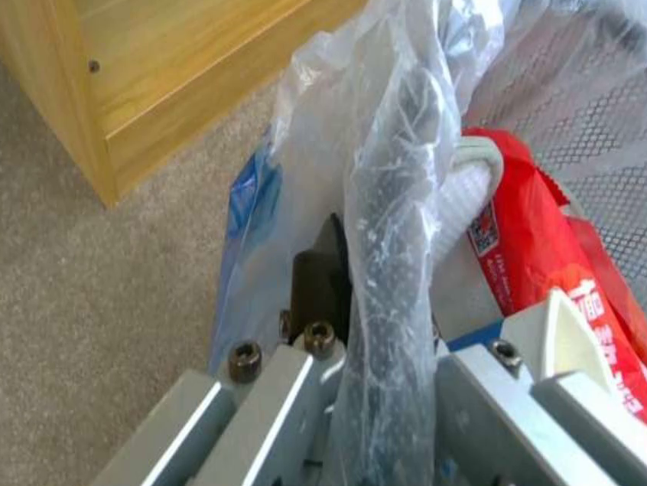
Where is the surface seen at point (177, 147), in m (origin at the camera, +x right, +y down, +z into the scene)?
(-0.199, -0.098, 0.500)

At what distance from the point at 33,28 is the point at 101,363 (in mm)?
257

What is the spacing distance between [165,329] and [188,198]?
137 millimetres

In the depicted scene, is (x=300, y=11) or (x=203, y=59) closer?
(x=203, y=59)

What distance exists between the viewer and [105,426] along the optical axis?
0.376 m

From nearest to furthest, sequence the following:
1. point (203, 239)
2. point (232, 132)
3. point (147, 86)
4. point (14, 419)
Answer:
point (14, 419), point (147, 86), point (203, 239), point (232, 132)

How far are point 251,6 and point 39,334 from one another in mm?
394

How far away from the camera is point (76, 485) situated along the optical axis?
0.350 m

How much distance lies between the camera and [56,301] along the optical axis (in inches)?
15.86

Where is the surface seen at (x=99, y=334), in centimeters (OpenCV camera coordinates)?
(-25.0, 7.7, 40.4)

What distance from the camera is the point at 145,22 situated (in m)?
0.449

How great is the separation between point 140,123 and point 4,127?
0.197m

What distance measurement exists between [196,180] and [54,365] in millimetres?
231

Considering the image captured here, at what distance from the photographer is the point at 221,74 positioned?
48.8 centimetres

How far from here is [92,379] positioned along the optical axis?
0.387 meters

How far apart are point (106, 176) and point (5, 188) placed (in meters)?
0.128

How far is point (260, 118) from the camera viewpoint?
564mm

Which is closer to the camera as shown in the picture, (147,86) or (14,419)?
(14,419)

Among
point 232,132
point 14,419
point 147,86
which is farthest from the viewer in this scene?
point 232,132

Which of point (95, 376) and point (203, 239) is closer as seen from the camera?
point (95, 376)

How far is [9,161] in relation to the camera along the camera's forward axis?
17.38 inches

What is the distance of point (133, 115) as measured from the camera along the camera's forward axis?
0.408 metres

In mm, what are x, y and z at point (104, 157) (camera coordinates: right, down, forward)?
(-246, -72, 406)
